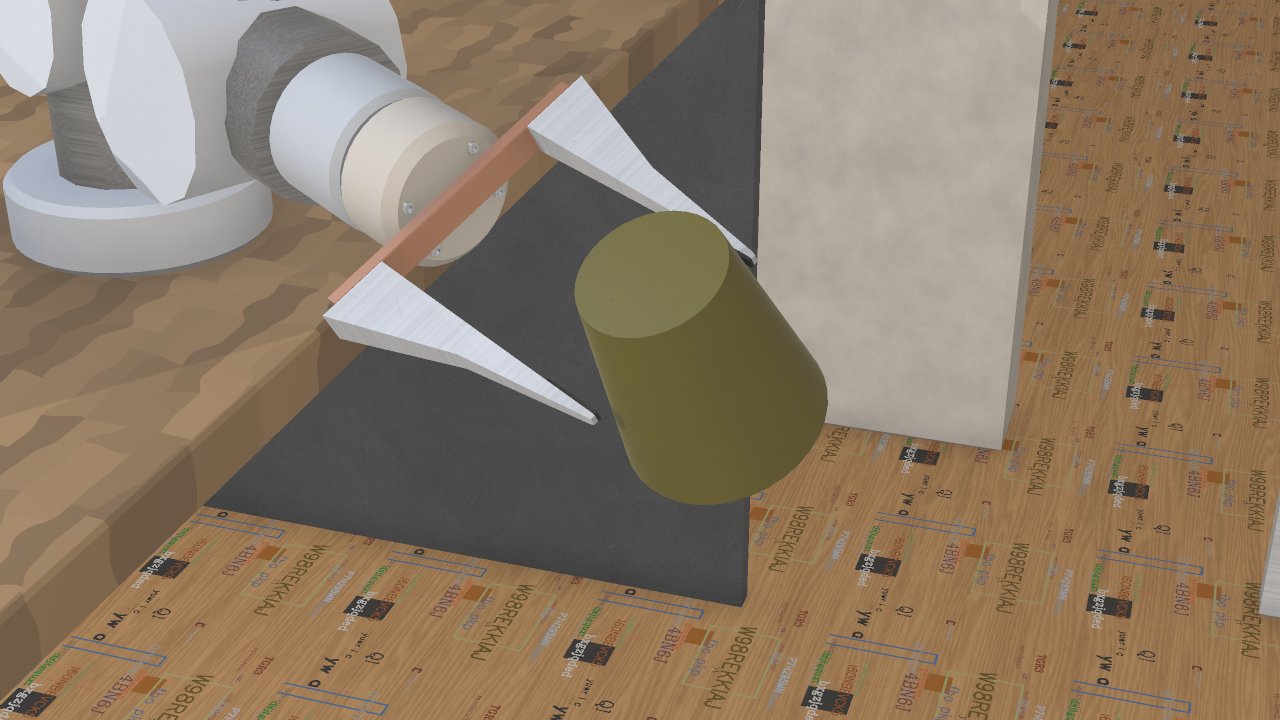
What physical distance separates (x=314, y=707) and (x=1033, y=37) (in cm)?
91.7

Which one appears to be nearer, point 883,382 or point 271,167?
point 271,167

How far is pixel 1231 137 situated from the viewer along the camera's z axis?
278.3 cm

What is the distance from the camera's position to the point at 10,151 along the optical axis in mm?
976

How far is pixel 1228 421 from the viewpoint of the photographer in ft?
6.48

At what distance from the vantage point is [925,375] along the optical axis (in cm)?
190.3

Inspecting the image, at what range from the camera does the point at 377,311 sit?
638 millimetres

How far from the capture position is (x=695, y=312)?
1.771 ft

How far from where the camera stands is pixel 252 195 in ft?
2.79

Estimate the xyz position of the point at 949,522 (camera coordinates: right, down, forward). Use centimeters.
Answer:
(31.3, 16.5, 179.3)

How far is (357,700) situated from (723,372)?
3.490 ft

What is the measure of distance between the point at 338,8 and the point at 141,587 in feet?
3.52

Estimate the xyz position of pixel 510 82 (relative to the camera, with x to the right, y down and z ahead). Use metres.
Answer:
(-0.079, -0.169, 1.079)

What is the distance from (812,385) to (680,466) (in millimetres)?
53

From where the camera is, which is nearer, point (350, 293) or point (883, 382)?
point (350, 293)

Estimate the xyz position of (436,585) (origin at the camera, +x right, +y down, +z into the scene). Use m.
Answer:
(-0.195, 0.216, 1.696)

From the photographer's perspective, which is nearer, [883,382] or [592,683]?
[592,683]

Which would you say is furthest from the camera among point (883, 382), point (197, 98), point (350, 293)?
point (883, 382)

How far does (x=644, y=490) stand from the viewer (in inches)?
64.53

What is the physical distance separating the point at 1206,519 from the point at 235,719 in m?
0.97

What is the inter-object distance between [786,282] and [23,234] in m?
1.16

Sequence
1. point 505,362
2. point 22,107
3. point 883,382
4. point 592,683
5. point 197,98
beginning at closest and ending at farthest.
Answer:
point 505,362 < point 197,98 < point 22,107 < point 592,683 < point 883,382

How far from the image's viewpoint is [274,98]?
702mm
